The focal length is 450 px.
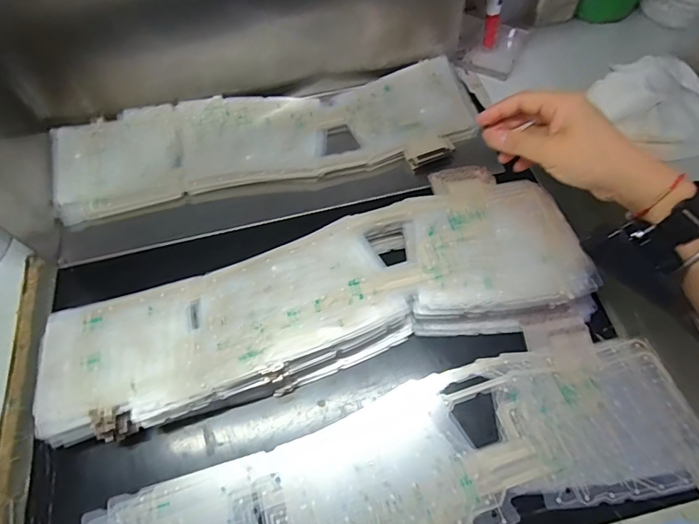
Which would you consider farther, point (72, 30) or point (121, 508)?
point (72, 30)

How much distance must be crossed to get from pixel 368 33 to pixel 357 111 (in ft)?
0.27

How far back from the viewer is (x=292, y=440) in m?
0.36

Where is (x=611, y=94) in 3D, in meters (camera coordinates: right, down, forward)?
(0.285, -0.182, 0.489)

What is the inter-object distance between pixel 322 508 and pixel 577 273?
272 millimetres

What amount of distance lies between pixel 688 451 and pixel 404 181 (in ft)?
1.08

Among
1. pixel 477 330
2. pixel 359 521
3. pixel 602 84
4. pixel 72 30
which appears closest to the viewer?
pixel 359 521

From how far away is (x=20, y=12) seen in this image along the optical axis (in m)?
0.41

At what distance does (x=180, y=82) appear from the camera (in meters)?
0.50

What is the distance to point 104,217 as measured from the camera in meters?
0.48

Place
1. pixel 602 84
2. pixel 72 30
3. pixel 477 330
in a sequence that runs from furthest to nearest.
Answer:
pixel 602 84 > pixel 72 30 > pixel 477 330

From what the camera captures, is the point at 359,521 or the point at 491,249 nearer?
the point at 359,521

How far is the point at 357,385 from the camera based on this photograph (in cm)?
37.7

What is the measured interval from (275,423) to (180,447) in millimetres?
77

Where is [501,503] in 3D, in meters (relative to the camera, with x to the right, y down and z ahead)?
(0.111, 0.176, 0.329)

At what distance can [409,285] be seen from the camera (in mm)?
383

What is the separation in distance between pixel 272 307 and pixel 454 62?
38.5 centimetres

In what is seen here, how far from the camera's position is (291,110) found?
51.8 cm

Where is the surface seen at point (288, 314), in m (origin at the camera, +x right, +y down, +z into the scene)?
(-0.050, 0.043, 0.369)

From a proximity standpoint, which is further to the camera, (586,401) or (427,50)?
(427,50)

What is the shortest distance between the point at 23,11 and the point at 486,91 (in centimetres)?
47.9

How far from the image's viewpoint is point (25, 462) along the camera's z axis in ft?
1.21

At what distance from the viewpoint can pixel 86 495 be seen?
0.35 meters
